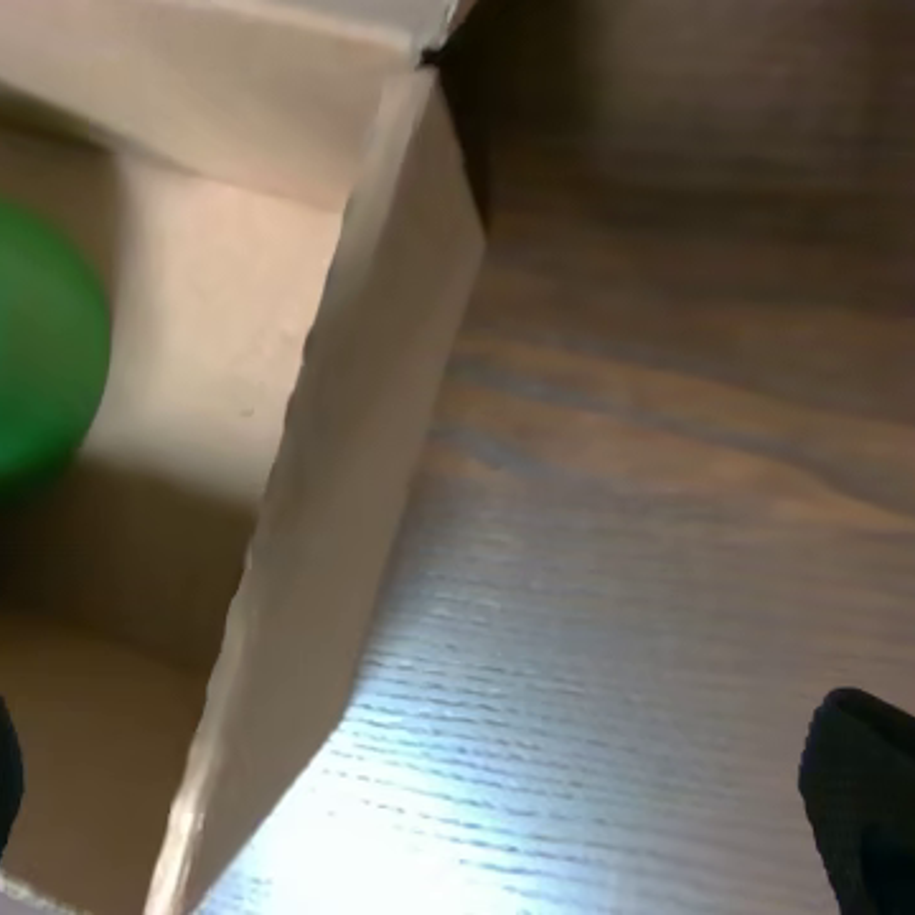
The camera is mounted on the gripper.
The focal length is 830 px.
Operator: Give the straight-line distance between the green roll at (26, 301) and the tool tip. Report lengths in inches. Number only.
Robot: 5.7
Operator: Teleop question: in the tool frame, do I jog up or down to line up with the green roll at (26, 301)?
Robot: up
